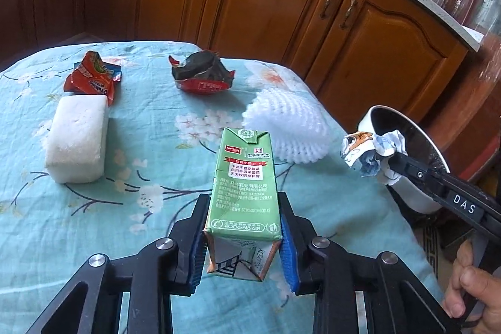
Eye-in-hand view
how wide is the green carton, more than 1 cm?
Yes.
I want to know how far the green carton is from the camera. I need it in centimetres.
About 8.7 cm.
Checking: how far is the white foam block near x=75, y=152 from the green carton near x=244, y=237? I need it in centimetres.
About 14.9 cm.
